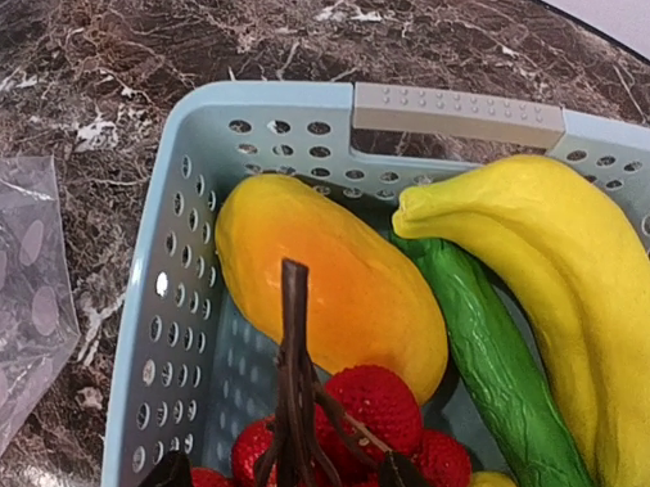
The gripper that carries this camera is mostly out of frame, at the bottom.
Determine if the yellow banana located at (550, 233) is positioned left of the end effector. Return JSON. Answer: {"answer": false}
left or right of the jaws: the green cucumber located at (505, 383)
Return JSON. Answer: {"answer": "right"}
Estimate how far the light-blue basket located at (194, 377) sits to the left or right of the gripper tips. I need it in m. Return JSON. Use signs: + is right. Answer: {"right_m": -0.039}
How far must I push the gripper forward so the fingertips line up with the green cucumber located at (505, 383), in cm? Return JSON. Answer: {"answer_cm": 5.2}
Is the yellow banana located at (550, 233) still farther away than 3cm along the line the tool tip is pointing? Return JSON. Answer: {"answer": true}
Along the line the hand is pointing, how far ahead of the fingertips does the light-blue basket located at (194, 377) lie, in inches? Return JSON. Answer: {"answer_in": 3.1}
